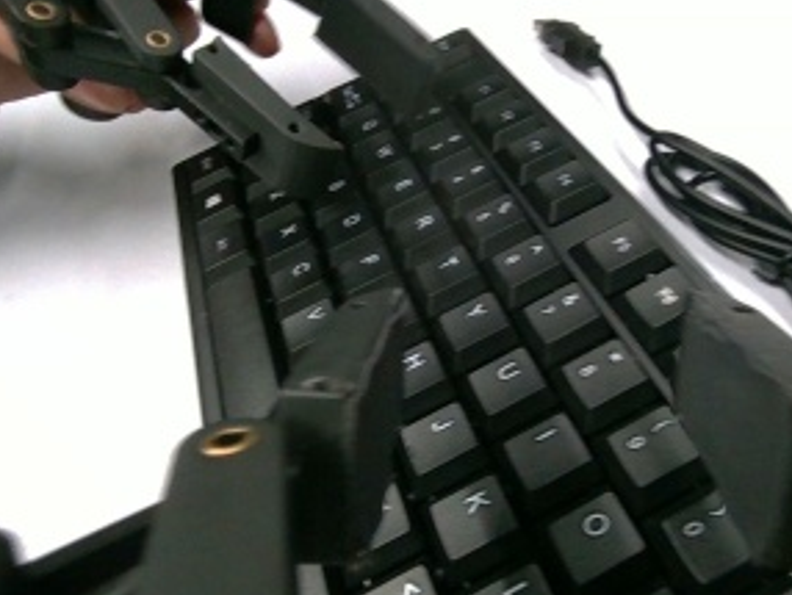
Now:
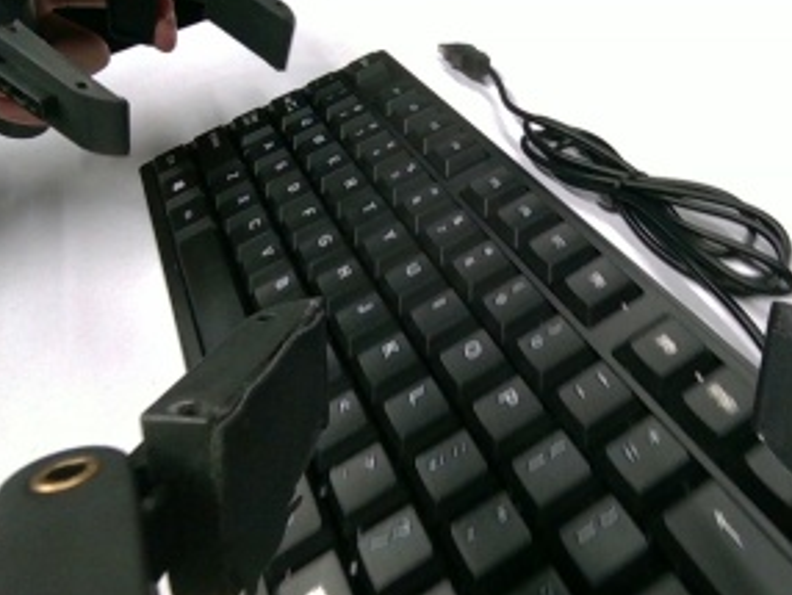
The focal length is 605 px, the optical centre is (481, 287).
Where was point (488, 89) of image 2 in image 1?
[595, 84]
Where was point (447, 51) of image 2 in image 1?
[545, 30]
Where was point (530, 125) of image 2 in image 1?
[657, 147]
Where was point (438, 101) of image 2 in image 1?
[538, 108]
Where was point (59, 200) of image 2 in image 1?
[87, 199]
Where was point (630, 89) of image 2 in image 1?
[787, 99]
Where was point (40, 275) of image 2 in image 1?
[57, 297]
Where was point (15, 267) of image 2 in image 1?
[32, 282]
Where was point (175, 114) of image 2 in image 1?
hidden
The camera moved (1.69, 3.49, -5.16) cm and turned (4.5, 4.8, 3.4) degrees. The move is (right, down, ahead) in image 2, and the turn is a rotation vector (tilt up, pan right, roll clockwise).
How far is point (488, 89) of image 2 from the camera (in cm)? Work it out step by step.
Match in image 1: (595, 84)
Lens distortion: small
With the camera's turn undone = (595, 84) rotated by (-4.5, -4.8, -3.4) degrees = (531, 133)
Shift in y = 133 - 89 = 44 px
Pixels from centre = 133 - 287 = -154 px
Depth = (focal length * move down - pixels from centre * move ahead) / shift = (605 * 3.49 - (-154) * (-5.16)) / 44 = (2111.45 - 794.64) / 44 = 1316.81 / 44 = 29.9 cm
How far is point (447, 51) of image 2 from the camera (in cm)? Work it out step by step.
Match in image 1: (545, 30)
Lens distortion: small
With the camera's turn undone = (545, 30) rotated by (-4.5, -4.8, -3.4) degrees = (480, 84)
Shift in x = 480 - 447 = 33 px
Pixels from centre = 480 - 481 = -1 px
Depth = (focal length * move right - pixels from centre * move ahead) / shift = (605 * 1.69 - (-1) * (-5.16)) / 33 = (1022.45 - 5.16) / 33 = 1017.29 / 33 = 30.8 cm
